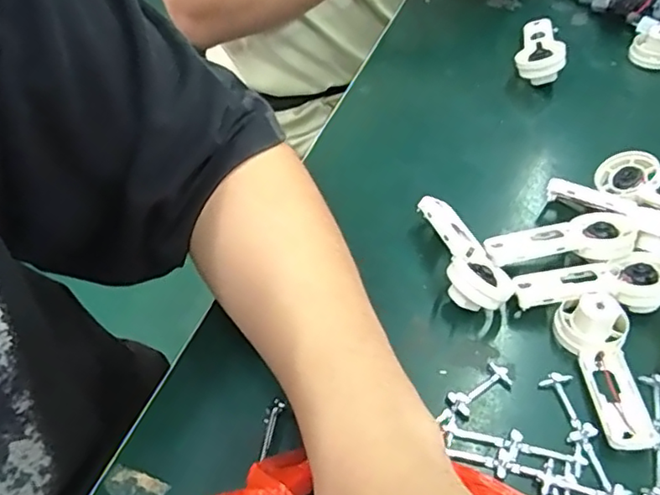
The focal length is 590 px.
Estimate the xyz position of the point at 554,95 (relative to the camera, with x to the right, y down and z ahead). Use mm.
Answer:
(194, -131, 512)

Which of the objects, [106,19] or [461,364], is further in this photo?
[461,364]

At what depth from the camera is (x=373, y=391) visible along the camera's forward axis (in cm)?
23.1

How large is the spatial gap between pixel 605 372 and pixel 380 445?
17.9cm

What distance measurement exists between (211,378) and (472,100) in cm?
33.0

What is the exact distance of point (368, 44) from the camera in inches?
27.50

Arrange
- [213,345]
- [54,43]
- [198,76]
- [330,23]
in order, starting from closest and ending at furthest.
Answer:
[54,43]
[198,76]
[213,345]
[330,23]

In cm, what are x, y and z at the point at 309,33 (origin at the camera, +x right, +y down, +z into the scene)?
(-2.3, -23.8, 67.1)

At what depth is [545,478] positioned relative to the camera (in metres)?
0.284

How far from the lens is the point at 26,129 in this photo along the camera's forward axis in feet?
0.844

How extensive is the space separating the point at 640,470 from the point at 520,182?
218 mm

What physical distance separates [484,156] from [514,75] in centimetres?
10.4

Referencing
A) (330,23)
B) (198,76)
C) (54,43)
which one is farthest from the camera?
(330,23)

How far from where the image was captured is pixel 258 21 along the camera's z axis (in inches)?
23.65

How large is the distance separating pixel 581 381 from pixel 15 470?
301 mm

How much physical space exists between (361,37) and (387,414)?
560 mm

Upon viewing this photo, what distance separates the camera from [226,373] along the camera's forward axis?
1.093 feet

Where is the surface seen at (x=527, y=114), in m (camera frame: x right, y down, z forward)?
(0.166, -0.111, 0.498)

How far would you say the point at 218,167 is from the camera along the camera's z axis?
31.8cm

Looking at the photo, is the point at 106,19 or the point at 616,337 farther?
the point at 616,337

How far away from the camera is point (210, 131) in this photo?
30.9cm

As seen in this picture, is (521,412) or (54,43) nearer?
(54,43)

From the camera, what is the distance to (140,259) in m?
0.354
